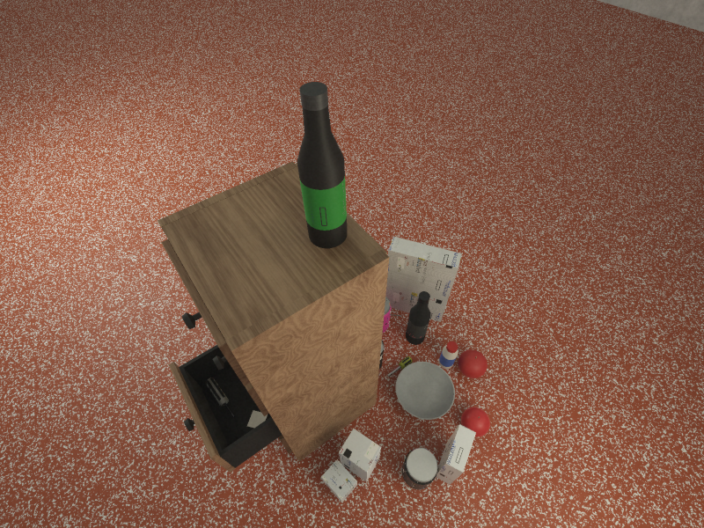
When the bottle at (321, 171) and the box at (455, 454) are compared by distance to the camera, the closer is the bottle.
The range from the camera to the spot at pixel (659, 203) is 155.7 centimeters.
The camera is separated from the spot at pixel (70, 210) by 159.6 centimeters.
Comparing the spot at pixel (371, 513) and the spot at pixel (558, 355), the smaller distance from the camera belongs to the spot at pixel (371, 513).
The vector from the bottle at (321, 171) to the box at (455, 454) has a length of 71.4 centimeters.
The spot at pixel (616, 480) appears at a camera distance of 96.2 centimeters.
